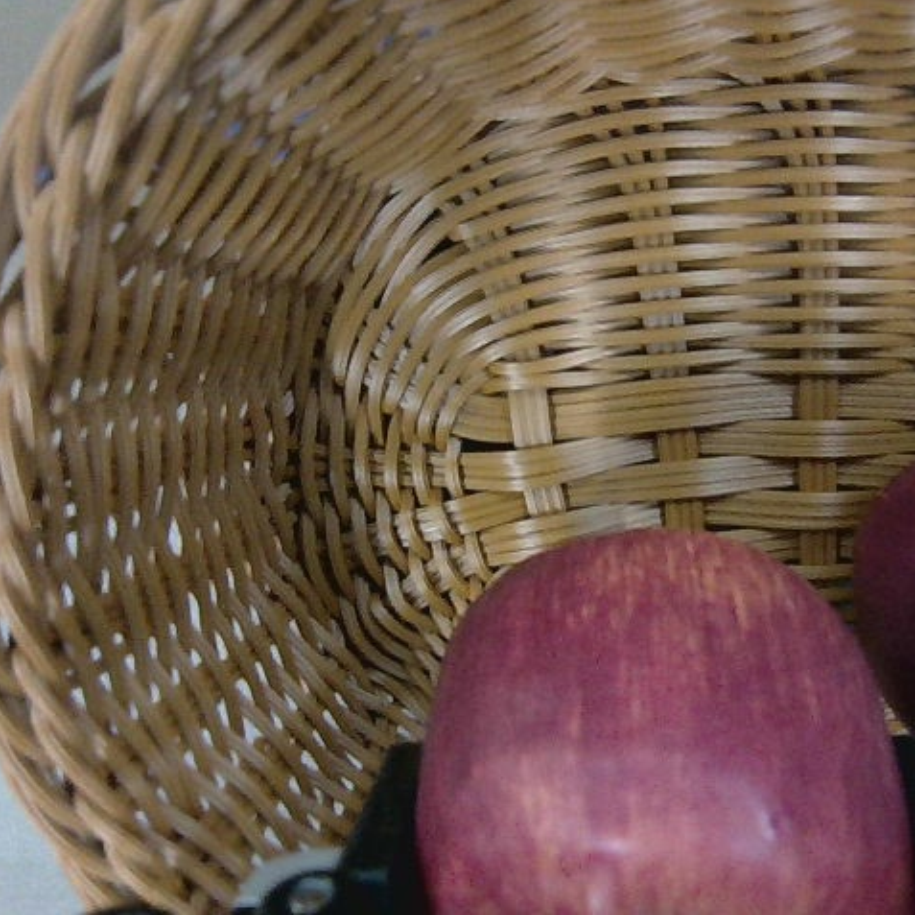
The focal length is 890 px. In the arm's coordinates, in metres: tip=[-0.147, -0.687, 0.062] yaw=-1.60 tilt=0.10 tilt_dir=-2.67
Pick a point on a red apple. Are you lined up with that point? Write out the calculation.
Red apple: at (656, 741)
Spot straight below the gripper: (621, 659)
Gap right in the picture ≈ -0.003 m
Gap up in the picture ≈ 0.025 m, ignoring height (the point only appears below the landing spot because of the viewpoint)
Picture right, in the arm's axes = (cos(yaw), sin(yaw)) = (cos(-1.60), sin(-1.60)) = (-0.029, -1.000)
Picture up, in the arm's axes = (-sin(yaw), cos(yaw)) = (1.000, -0.029)
Move = gap right × picture right + gap up × picture up = -0.003 × (-0.029, -1.000) + 0.025 × (1.000, -0.029) = (0.025, 0.002) m
Goal = tip + move = (-0.147, -0.687) + (0.025, 0.002) = (-0.122, -0.685) m
Length of the move = √(0.025² + 0.002²) = 0.025 m
Lined up (within 0.02 m)? 0.025 ≥ 0.02, so no
